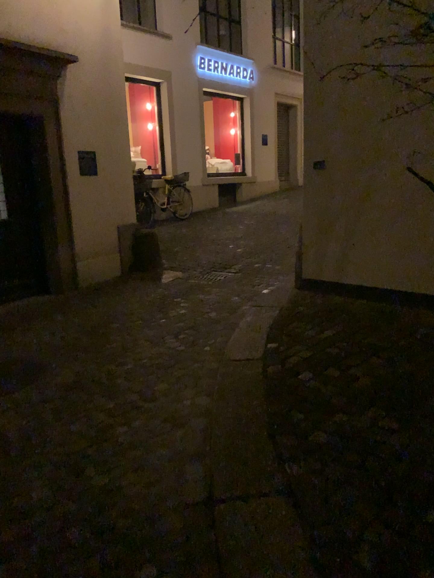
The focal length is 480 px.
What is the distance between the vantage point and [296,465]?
78.8 inches

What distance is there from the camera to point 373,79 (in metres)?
3.81

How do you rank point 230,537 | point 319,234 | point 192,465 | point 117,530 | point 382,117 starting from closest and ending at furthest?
point 230,537 < point 117,530 < point 192,465 < point 382,117 < point 319,234

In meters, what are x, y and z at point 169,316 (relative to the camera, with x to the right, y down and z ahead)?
(-0.42, 0.30, 4.35)

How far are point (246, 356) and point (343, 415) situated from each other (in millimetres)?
985

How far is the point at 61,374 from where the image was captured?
325cm

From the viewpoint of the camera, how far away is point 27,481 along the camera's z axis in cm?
212

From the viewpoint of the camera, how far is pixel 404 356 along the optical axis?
2.90 meters

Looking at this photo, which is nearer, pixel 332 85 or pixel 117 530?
pixel 117 530

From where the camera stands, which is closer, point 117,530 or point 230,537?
point 230,537

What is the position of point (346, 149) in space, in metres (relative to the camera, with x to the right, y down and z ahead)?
(1.11, -1.15, 4.11)

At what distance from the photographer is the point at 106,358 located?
3.48 meters

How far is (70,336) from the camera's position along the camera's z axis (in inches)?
158

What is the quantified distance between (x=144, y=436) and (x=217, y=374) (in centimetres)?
72

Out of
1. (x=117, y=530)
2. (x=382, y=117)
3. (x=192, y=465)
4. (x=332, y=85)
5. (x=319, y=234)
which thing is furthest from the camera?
(x=319, y=234)

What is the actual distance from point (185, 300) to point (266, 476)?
2.97 meters

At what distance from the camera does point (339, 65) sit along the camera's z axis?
13.1ft

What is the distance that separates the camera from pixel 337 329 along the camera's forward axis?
3.49 meters

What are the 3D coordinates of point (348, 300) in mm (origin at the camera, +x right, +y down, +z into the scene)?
(1150, 154, 4176)

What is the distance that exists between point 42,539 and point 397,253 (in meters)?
3.24

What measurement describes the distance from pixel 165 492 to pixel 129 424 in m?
0.60

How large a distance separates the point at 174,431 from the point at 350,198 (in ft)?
8.65
